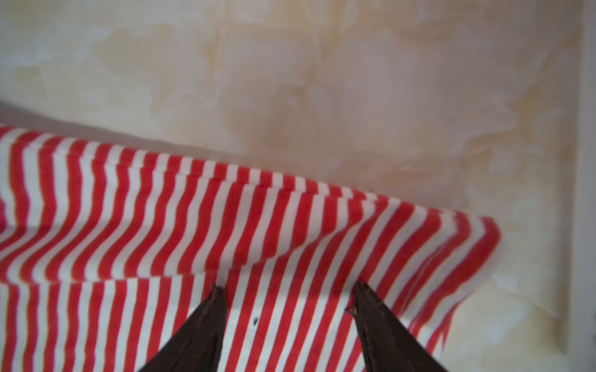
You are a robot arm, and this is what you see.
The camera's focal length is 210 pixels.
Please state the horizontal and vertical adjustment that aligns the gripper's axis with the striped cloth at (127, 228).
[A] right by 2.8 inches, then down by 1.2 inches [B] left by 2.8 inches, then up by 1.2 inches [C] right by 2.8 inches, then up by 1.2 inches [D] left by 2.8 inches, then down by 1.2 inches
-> B
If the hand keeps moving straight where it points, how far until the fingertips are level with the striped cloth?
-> 0.3 inches
